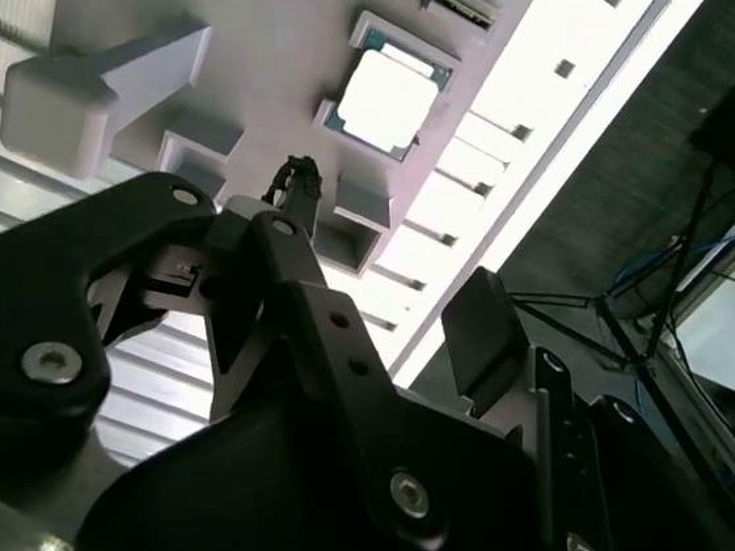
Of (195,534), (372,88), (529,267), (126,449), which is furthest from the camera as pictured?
(529,267)

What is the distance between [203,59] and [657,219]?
125.7cm

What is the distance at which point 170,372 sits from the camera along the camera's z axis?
403mm

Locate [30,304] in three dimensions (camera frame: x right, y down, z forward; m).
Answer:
(-0.046, 0.004, 0.069)

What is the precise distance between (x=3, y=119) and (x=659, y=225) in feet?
4.53

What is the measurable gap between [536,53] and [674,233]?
1195mm

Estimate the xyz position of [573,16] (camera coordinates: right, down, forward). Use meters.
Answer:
(0.106, -0.134, 0.267)

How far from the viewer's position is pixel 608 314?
46.96 inches

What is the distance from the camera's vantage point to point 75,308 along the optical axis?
7.2 cm

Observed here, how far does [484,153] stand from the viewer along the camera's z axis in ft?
1.01

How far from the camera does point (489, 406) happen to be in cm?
13.3

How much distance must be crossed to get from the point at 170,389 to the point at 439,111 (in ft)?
0.97

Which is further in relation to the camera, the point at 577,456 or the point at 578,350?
the point at 578,350

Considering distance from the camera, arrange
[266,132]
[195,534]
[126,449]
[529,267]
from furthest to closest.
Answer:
[529,267]
[126,449]
[266,132]
[195,534]

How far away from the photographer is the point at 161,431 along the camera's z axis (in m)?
0.44

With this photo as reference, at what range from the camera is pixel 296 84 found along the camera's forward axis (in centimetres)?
28.0

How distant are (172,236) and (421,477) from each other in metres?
0.07

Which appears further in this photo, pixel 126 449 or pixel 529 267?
pixel 529 267

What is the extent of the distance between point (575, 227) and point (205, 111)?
1148mm

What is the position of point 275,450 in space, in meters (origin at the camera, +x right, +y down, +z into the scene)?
(-0.013, 0.024, 0.071)

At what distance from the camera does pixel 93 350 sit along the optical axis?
6.8 centimetres

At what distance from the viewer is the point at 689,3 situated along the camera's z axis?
0.863ft

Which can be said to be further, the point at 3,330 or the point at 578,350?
the point at 578,350
